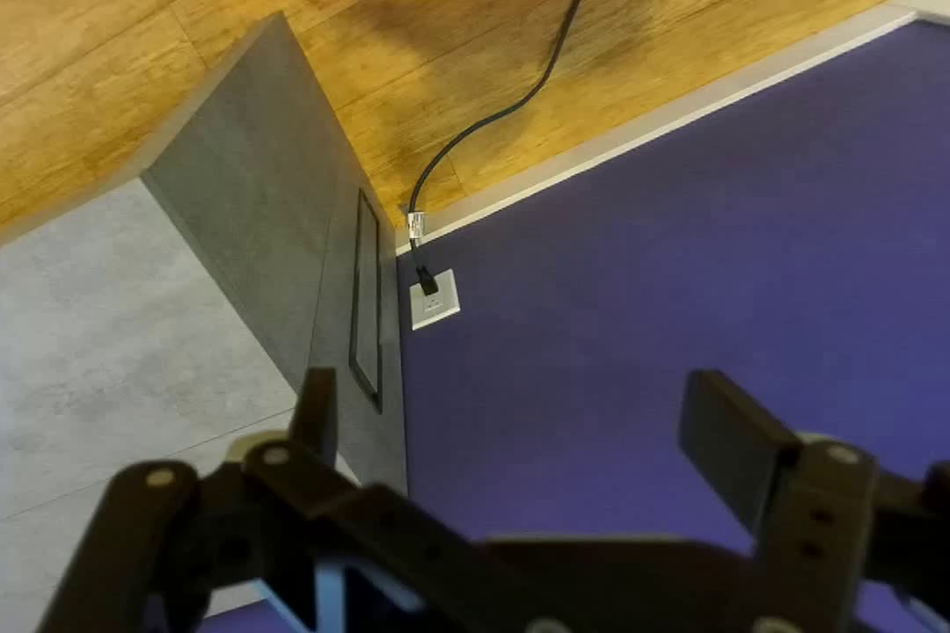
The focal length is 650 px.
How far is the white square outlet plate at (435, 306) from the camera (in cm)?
102.1
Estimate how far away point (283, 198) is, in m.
0.682
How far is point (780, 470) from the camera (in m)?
0.122
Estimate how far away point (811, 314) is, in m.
0.659
